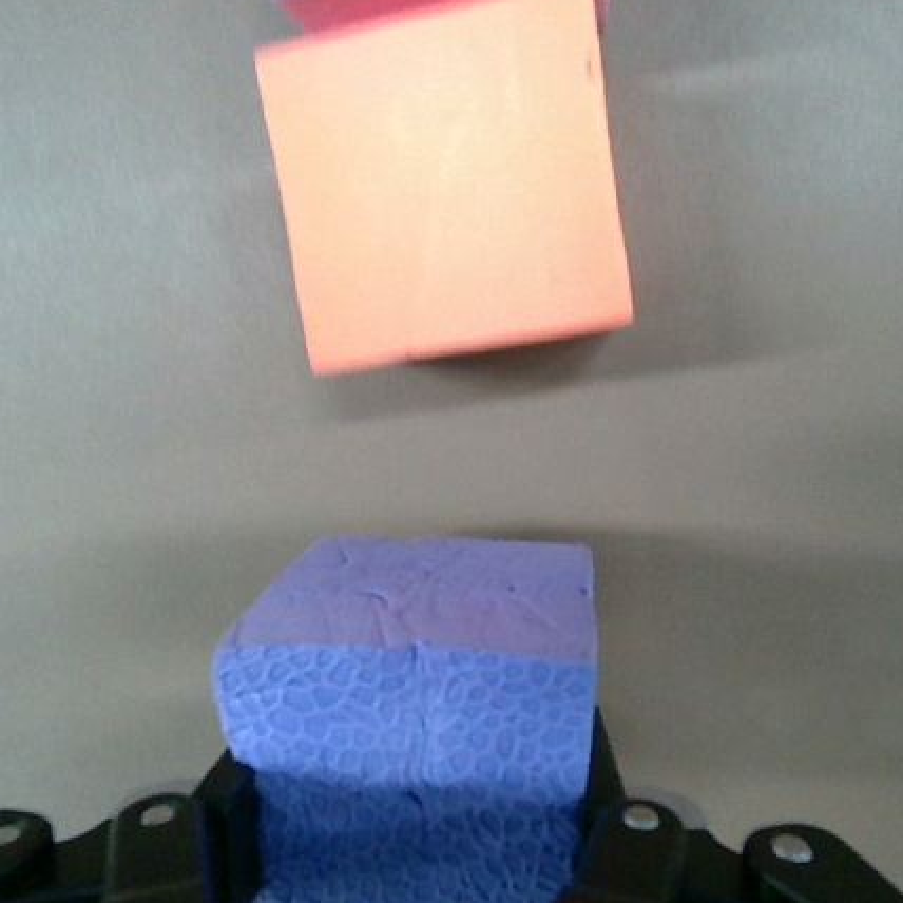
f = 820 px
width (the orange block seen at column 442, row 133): 5.9 centimeters
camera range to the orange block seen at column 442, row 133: 14.4 centimeters
